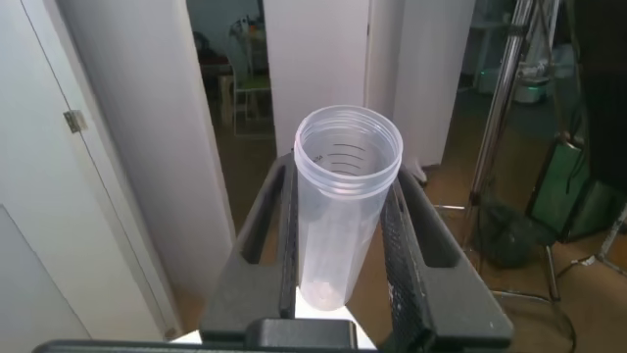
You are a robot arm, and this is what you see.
> Give me the depth of the surface at (433,165).
A) 4428 millimeters
B) 2024 millimeters
B)
> Say whether the surface at (399,90) is located less than 4100 millimeters from the camera that shot this.
A) No
B) Yes
B)
> Estimate depth: the surface at (567,142).
A) 1340 millimeters
B) 616 millimeters
C) 2913 millimeters
A)
